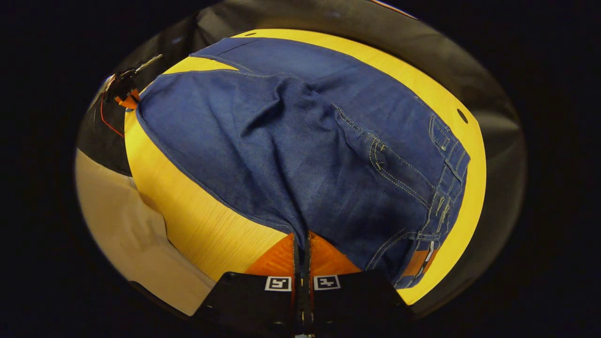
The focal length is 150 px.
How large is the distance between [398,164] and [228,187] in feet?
0.660

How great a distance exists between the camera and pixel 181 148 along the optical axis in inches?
6.47

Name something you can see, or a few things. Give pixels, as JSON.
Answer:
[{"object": "waist", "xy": [446, 187]}]

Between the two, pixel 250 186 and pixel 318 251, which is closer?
pixel 318 251

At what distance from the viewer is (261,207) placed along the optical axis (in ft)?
0.482

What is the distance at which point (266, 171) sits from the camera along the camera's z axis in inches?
5.89

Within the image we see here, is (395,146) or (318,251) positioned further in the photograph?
(395,146)

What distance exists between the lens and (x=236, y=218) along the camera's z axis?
149 millimetres

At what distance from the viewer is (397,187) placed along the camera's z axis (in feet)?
0.492

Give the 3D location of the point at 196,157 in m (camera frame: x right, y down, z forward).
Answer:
(-0.137, -0.022, 0.161)

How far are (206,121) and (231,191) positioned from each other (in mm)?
121

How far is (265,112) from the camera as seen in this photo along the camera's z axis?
0.531 ft

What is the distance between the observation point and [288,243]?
0.377 ft

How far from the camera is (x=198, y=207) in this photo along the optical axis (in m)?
0.151

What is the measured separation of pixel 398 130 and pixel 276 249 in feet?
0.699

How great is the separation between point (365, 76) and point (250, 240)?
318 millimetres

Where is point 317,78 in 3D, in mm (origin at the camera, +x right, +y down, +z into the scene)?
(24, -158, 179)
